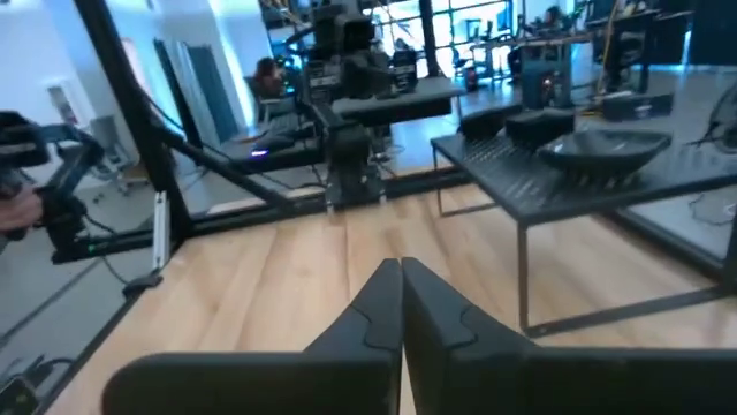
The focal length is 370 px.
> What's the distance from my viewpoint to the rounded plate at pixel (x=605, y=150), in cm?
34 cm.
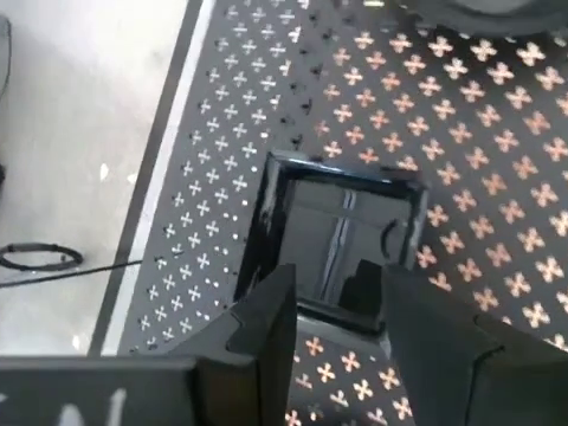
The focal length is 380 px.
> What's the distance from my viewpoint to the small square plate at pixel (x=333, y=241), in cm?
15 cm.
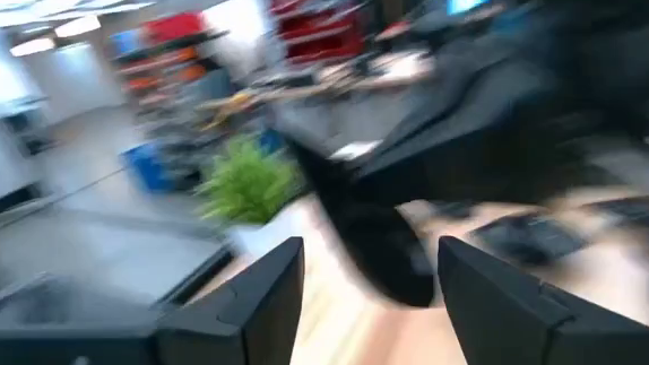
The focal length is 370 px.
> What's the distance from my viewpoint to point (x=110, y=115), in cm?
459 cm.
